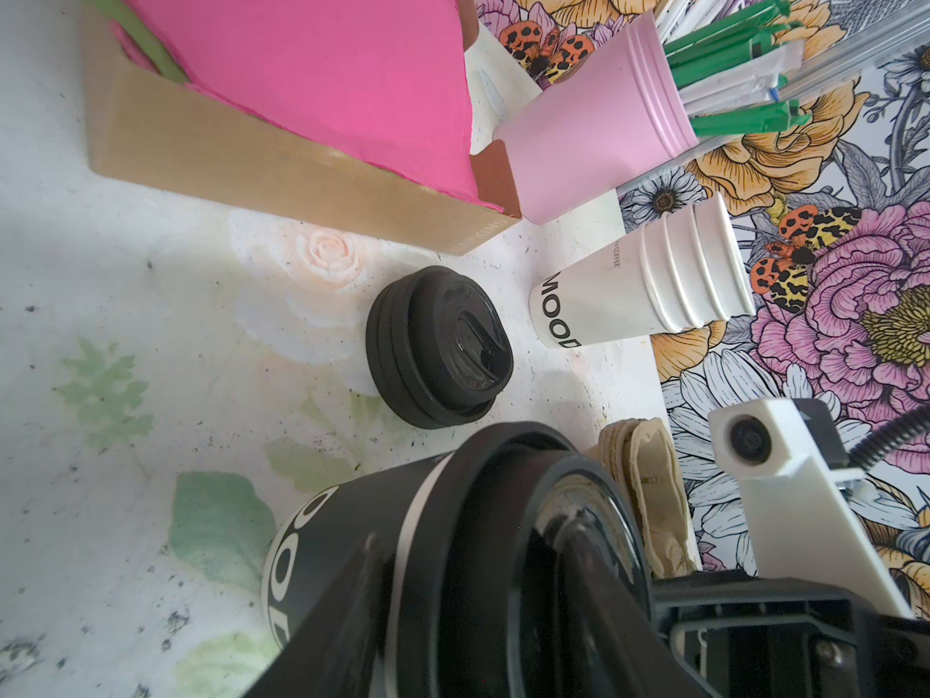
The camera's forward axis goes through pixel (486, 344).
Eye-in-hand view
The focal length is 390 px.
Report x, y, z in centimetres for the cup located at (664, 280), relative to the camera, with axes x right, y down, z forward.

[13.4, -3.9, 27.7]

